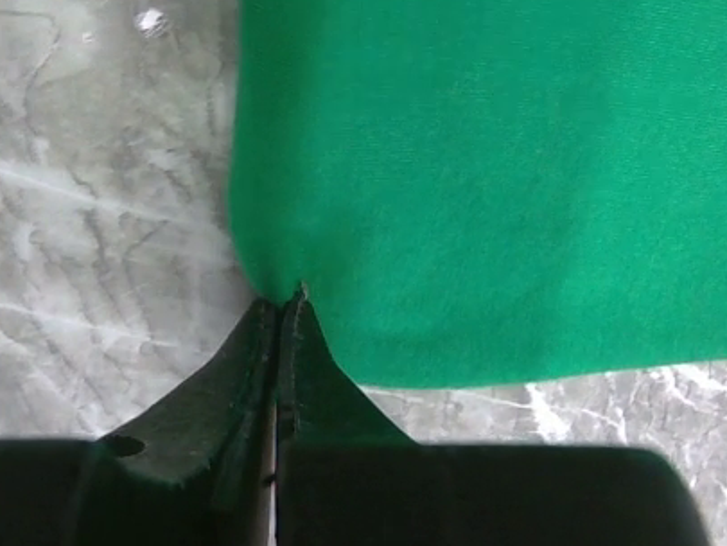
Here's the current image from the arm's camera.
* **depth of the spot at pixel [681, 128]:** 5.8 inches.
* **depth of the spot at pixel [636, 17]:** 5.3 inches.
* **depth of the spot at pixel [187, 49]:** 4.8 inches.
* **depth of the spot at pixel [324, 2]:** 4.8 inches.
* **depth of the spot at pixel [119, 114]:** 4.9 inches.
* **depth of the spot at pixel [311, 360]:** 4.3 inches.
